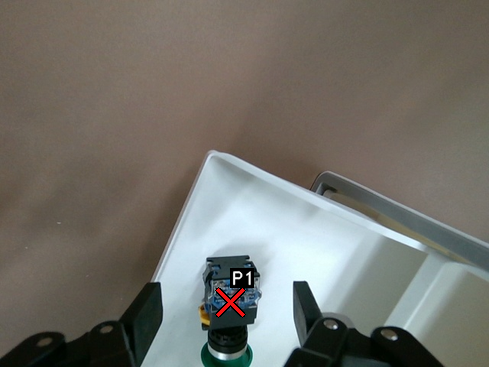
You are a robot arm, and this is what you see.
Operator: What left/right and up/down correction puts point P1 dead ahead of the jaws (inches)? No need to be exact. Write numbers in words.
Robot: Right by zero inches / down by one inch
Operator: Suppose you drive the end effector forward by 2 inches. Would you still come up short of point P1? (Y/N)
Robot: N
